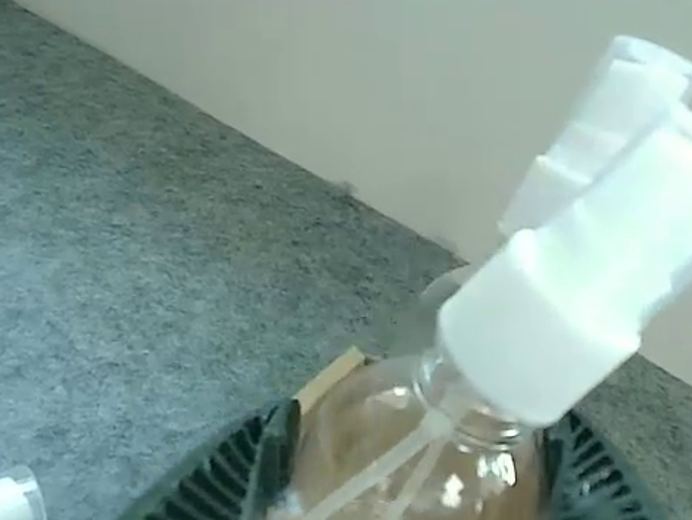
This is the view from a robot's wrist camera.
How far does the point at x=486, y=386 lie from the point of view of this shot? Approximately 85 millimeters.
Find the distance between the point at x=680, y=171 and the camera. About 69 millimeters from the camera.
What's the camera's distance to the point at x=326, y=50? 340 millimeters or so.
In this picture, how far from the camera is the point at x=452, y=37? That's 306 millimeters.
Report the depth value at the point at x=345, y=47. Roughly 335 millimeters.
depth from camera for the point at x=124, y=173 309 millimeters, roughly.
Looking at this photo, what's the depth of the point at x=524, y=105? Depth: 299 millimeters.
